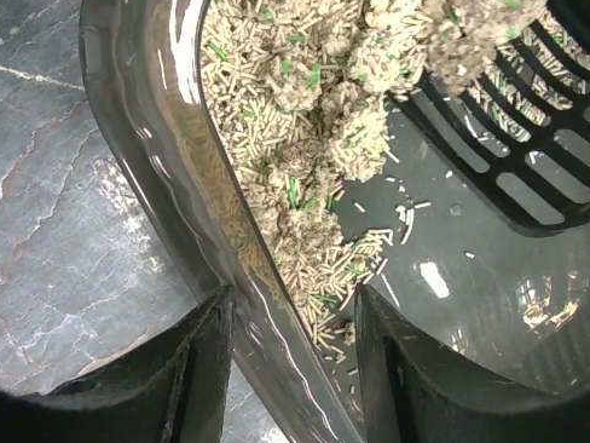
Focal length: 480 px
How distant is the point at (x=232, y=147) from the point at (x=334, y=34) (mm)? Roughly 68 mm in a straight line.
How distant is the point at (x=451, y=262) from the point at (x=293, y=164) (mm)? Roughly 111 mm in a straight line.
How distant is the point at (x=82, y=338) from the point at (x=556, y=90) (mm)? Roughly 261 mm in a straight line.
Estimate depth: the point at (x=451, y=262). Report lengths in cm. Roughly 26.9 cm from the viewpoint.
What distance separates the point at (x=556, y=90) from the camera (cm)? Its depth is about 22.1 cm.
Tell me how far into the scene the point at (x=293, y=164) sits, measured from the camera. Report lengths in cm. Estimated at 22.9 cm.
